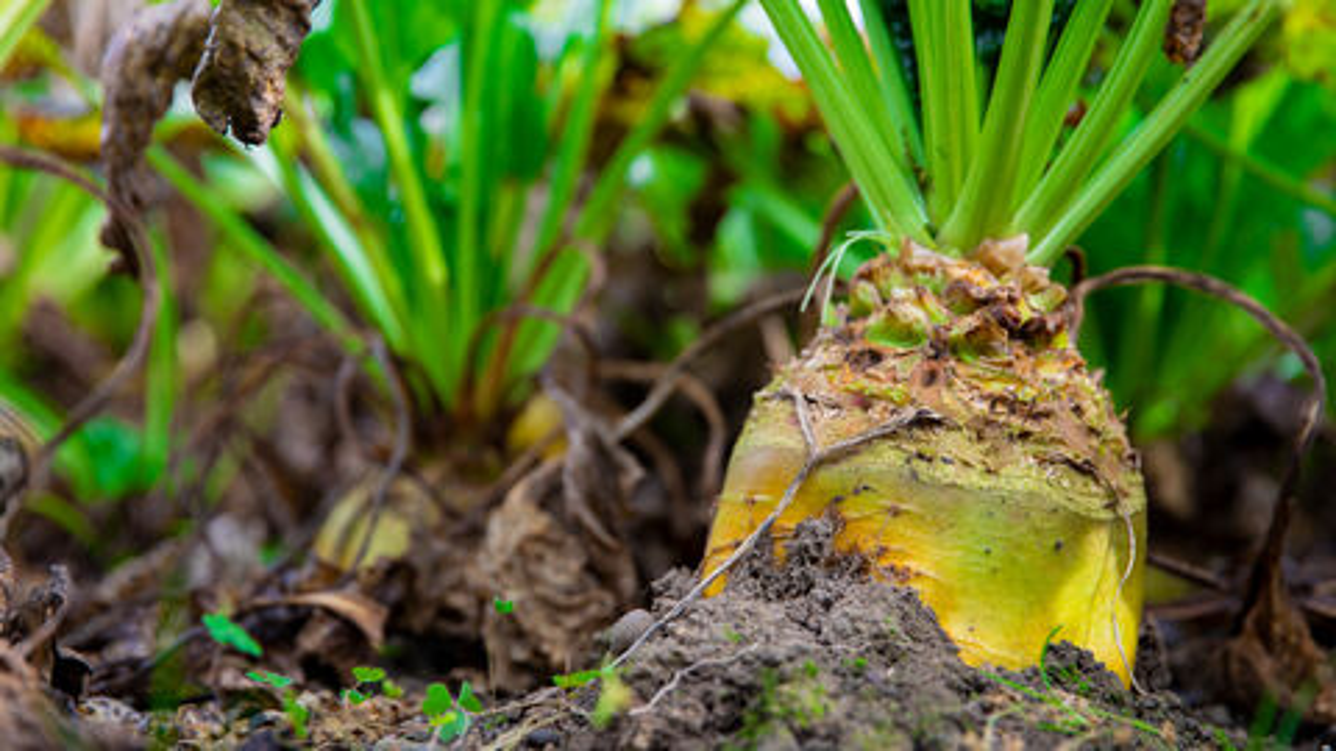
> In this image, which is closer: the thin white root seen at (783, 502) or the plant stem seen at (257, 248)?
the thin white root
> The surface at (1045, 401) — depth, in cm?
37.4 cm
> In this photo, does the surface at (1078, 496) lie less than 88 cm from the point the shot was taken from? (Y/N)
Y
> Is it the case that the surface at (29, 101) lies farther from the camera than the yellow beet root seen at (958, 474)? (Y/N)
Y
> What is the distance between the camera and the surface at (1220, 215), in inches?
22.4 in
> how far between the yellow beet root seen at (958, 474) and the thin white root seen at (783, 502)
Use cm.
4.8 cm
